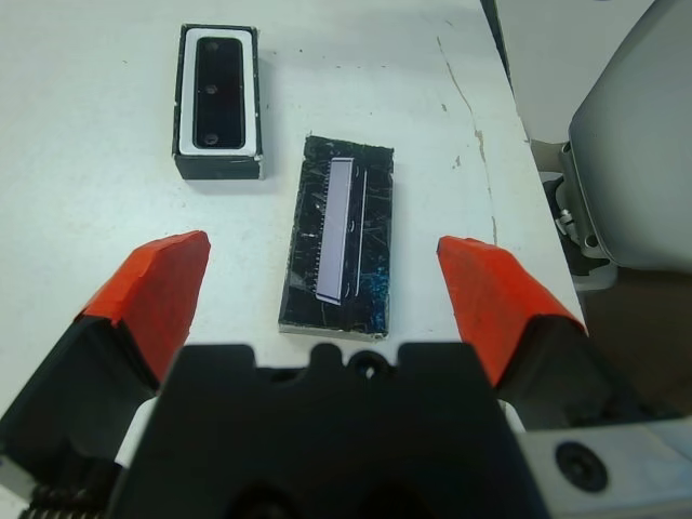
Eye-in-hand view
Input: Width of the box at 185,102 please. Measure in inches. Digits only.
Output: 1.9
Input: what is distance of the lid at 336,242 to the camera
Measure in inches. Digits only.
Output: 6.6
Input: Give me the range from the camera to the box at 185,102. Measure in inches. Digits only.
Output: 7.3
